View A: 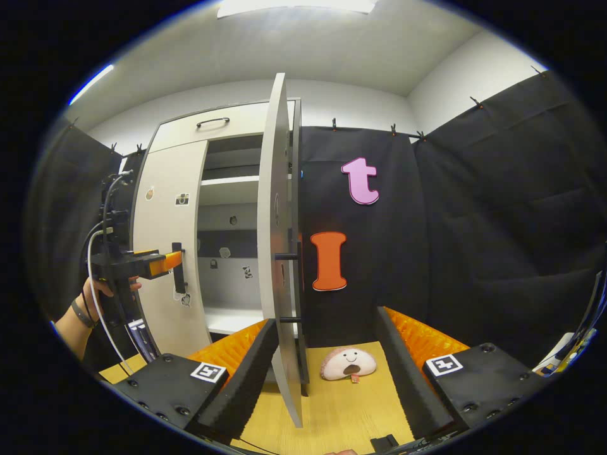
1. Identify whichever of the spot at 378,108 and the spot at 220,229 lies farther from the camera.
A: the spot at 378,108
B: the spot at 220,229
A
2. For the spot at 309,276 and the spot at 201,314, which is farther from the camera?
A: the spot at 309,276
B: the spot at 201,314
A
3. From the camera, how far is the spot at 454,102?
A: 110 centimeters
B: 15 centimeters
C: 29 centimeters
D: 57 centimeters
D
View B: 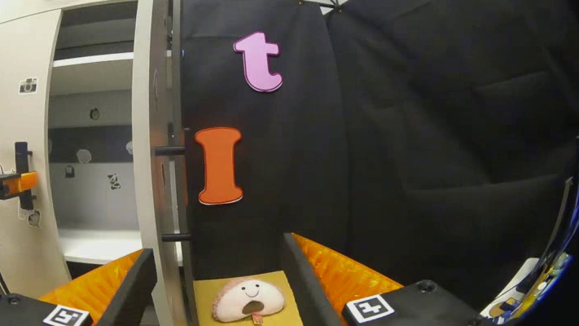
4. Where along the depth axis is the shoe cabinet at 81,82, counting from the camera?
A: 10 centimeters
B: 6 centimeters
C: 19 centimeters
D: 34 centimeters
C
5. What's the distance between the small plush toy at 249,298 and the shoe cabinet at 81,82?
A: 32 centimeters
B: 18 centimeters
A
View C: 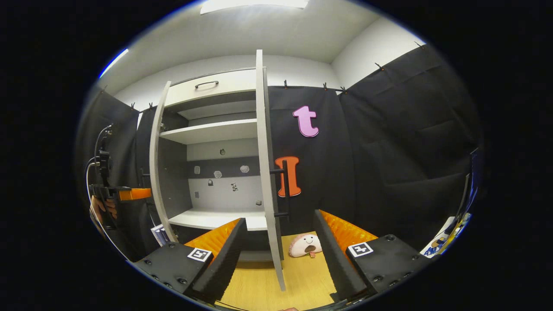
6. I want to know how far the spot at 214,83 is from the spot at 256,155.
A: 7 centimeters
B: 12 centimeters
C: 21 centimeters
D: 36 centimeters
C
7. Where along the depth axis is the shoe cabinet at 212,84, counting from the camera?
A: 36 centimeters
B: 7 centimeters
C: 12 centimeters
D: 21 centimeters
D
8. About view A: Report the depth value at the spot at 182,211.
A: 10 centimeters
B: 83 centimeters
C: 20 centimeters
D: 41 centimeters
C
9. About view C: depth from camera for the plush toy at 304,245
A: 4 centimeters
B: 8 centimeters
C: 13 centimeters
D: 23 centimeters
D
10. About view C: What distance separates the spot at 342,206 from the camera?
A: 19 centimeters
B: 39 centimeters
B
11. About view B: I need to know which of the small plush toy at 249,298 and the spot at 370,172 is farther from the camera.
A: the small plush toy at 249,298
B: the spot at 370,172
B
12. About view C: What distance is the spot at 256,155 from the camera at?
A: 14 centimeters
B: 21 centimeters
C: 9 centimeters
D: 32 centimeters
D
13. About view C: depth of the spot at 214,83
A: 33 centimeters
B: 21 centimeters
B
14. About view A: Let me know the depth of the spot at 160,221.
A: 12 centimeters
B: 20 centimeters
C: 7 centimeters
B
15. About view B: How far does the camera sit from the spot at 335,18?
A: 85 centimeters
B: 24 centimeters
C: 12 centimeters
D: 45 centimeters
D
